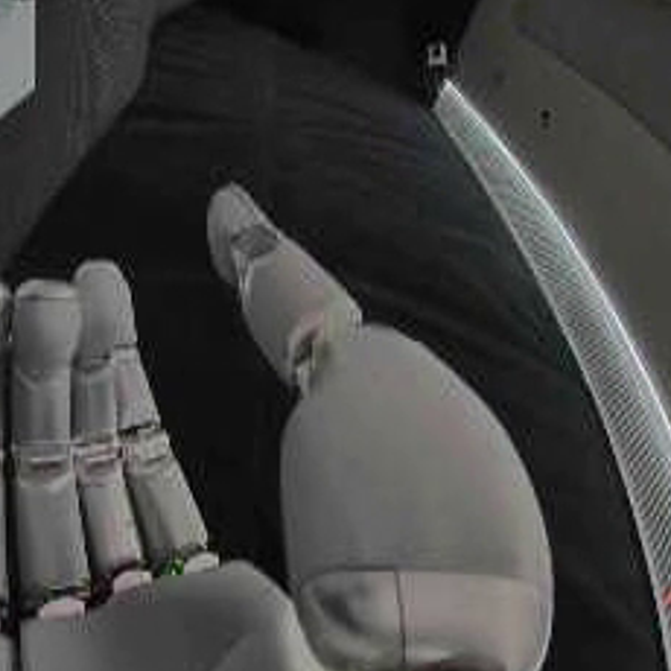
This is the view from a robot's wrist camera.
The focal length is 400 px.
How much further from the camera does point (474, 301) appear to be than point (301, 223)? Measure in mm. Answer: 184 mm
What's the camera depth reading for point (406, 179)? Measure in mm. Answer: 1183 mm
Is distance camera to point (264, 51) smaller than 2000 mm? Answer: yes
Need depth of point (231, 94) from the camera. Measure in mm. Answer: 1000 mm
